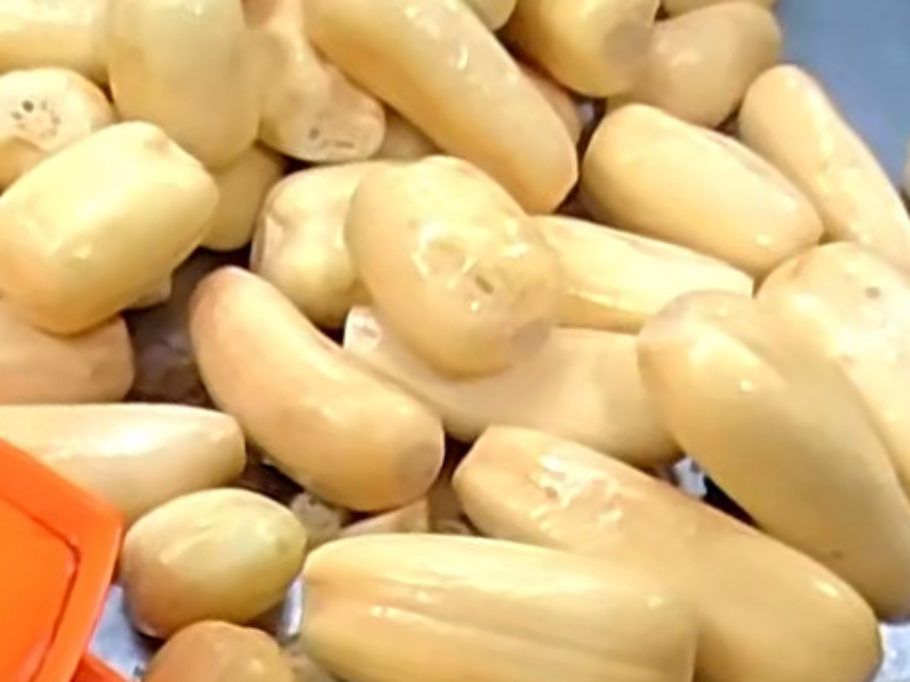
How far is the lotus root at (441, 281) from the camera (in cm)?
65.0
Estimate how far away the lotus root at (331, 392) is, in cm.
65.3
